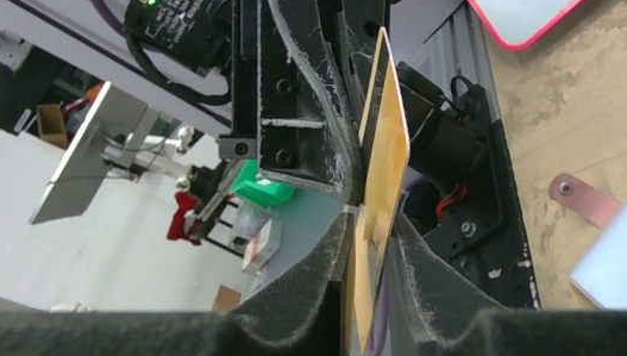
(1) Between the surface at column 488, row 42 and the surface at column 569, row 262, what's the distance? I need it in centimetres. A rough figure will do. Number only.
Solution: 33
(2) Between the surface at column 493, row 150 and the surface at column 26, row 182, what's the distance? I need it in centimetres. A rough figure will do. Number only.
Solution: 287
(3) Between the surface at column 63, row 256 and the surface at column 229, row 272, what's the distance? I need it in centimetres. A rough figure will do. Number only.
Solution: 86
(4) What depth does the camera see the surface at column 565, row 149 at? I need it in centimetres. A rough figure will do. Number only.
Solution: 39
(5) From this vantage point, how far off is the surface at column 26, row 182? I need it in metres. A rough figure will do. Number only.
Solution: 2.84
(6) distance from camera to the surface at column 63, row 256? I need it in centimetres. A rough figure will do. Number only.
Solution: 284
